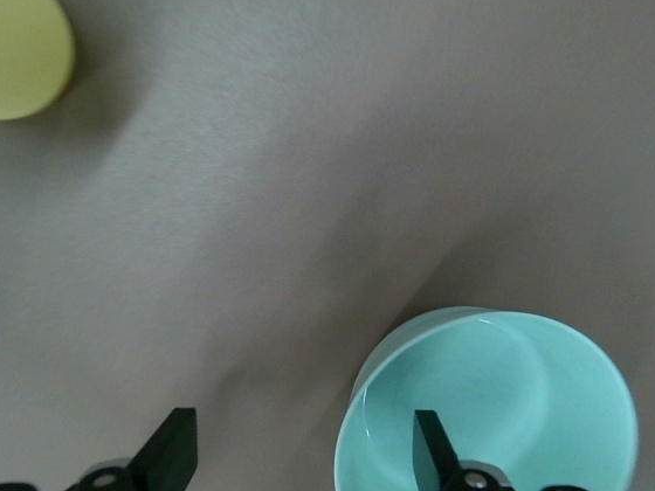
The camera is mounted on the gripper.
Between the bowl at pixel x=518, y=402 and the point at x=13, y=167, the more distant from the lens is the bowl at pixel x=518, y=402.
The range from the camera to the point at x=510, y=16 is 7.0 inches.
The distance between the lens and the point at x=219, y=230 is 7.3 inches.
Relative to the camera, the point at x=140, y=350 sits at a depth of 7.6 inches.
